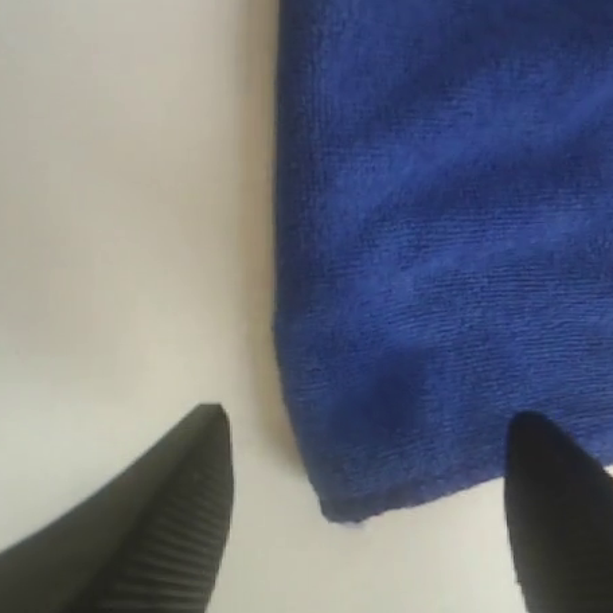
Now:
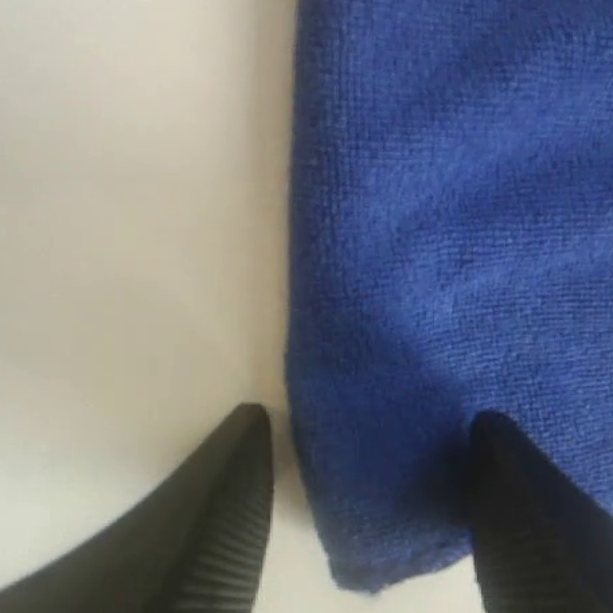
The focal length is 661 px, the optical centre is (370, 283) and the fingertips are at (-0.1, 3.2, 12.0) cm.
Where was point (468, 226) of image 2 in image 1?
[423, 217]
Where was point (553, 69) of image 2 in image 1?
[486, 90]
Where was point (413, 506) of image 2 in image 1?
[388, 448]
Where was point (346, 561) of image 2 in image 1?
[332, 496]
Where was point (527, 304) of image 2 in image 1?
[476, 283]
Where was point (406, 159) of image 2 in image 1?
[369, 162]
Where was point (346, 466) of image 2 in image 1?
[328, 416]
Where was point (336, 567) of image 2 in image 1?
[325, 503]
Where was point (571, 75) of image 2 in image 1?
[502, 96]
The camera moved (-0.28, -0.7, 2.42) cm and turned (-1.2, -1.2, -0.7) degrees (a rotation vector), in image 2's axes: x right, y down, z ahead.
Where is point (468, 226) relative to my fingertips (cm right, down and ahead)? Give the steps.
In image 1: (423, 217)
Lens distortion: small
With the camera's turn undone = (423, 217) rotated by (1.2, 1.2, 0.7) degrees = (438, 204)
Disparity in x = 438 - 468 = -30 px
Pixels from centre = 438 - 370 = 68 px
Depth = (focal length * move right - pixels from centre * move ahead) / disparity = (661 * (-0.28) - 68 * 2.42) / (-30) = (-185.08 - 164.56) / (-30) = -349.64 / (-30) = 11.7 cm
Right of the camera = (x - centre x) * depth / focal length = (468 - 370) * 11.7 / 661 = 1.7 cm
Down from the camera = (y - centre y) * depth / focal length = (226 - 283) * 11.7 / 661 = -1.0 cm
Offset = (right, down, depth) - fingertips = (1.7, -1.0, 11.7) - (-0.1, 3.2, 12.0) = (1.8, -4.2, -0.3) cm
Between the fingers? no
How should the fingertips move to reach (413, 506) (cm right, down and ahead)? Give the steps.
In image 1: (388, 448)
Lens distortion: small
With the camera's turn undone = (388, 448) rotated by (1.2, 1.2, 0.7) degrees = (400, 434)
Disparity in y = 434 - 506 = -72 px
Pixels from centre = 434 - 283 = 151 px
Depth = (focal length * move down - pixels from centre * move ahead) / disparity = (661 * (-0.7) - 151 * 2.42) / (-72) = (-462.7 - 365.42) / (-72) = -828.12 / (-72) = 11.5 cm
Right of the camera = (x - centre x) * depth / focal length = (413 - 370) * 11.5 / 661 = 0.7 cm
Down from the camera = (y - centre y) * depth / focal length = (506 - 283) * 11.5 / 661 = 3.9 cm
Offset = (right, down, depth) - fingertips = (0.7, 3.9, 11.5) - (-0.1, 3.2, 12.0) = (0.8, 0.7, -0.5) cm
Between the fingers? yes
